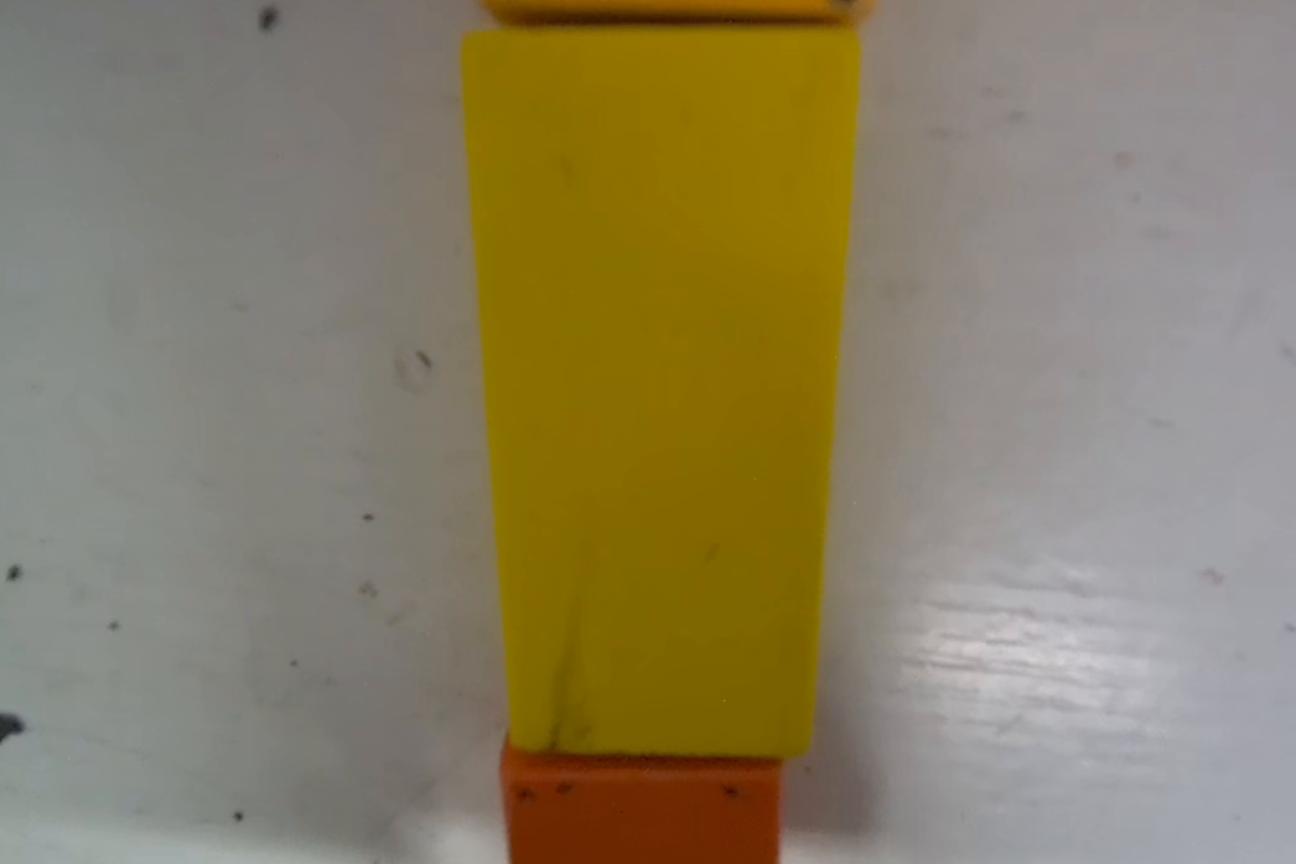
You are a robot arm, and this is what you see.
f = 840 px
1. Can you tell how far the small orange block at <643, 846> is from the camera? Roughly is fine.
9 cm.
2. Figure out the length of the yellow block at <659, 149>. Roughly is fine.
6 cm.
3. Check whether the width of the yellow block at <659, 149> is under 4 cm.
Yes.
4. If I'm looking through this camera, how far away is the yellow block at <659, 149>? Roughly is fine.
6 cm.
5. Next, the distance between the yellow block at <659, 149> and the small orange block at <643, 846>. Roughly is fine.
6 cm.
